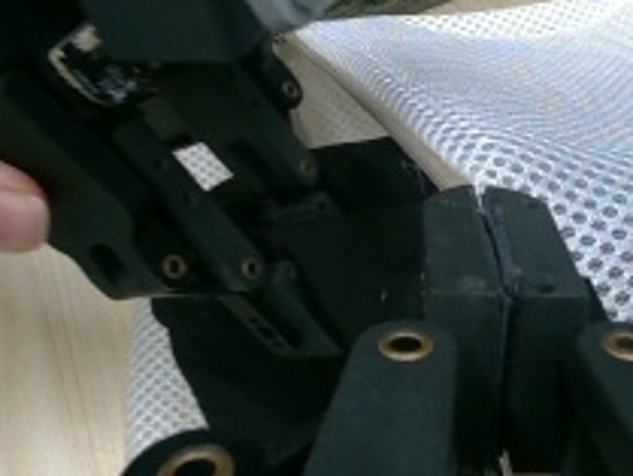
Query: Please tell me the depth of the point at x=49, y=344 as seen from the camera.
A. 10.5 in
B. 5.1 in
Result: A
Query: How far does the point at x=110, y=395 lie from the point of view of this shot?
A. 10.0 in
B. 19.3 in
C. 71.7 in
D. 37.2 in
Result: A
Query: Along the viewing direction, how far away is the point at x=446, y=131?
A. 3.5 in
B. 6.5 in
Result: B
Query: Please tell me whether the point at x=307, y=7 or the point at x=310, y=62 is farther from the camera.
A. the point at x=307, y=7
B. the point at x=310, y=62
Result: B
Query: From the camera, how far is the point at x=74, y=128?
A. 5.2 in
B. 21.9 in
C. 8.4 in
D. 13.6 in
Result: A
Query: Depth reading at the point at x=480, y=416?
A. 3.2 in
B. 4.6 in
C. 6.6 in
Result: A
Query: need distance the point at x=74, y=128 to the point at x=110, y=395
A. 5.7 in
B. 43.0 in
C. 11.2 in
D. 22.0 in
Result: A
